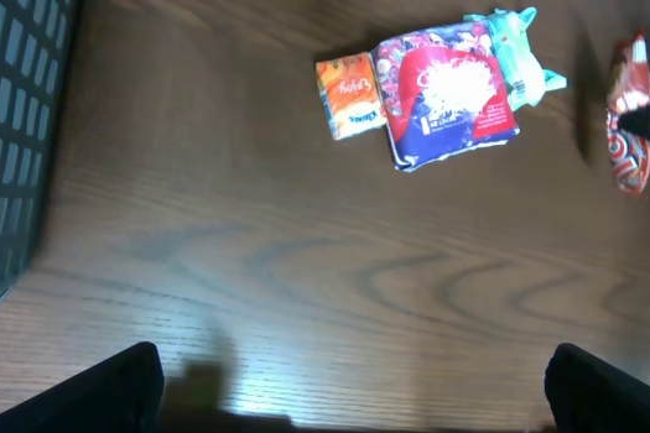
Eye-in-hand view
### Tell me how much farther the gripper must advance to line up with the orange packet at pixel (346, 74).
approximately 33.8 cm

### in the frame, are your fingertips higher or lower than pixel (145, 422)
higher

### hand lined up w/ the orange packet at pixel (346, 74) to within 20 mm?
no

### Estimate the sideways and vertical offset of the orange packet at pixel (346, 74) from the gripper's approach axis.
left: 0.7 cm, then up: 3.1 cm

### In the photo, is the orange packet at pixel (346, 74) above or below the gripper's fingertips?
above

